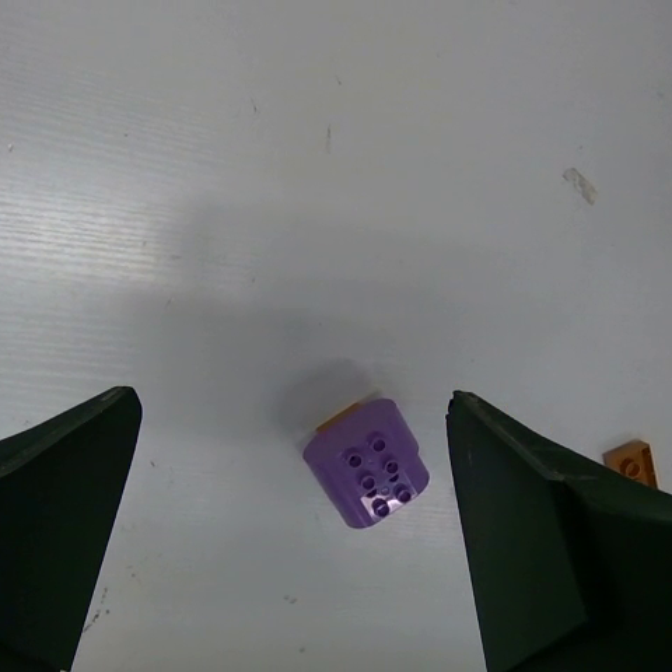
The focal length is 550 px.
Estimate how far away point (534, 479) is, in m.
0.087
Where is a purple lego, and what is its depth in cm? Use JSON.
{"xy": [364, 458], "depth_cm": 30.5}
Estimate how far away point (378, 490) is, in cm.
32.0
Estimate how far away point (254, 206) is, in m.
0.318
